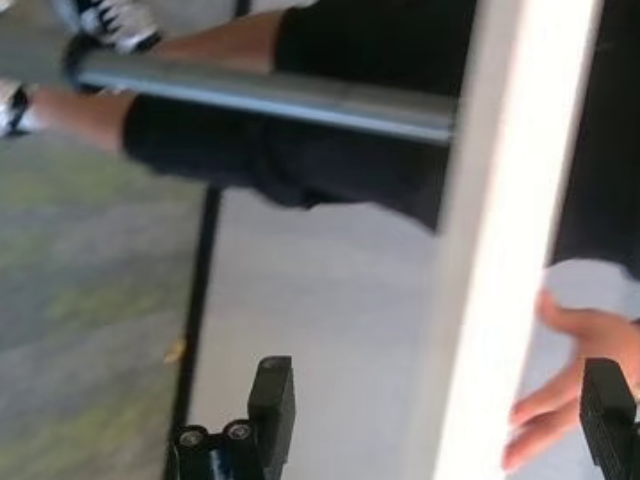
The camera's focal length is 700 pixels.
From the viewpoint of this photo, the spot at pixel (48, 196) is 1.1 metres away.
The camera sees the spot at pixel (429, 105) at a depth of 0.4 metres.
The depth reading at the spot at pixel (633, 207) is 0.7 metres.
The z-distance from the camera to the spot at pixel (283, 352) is 1.5 metres.
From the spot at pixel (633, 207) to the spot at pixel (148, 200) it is 0.9 metres.
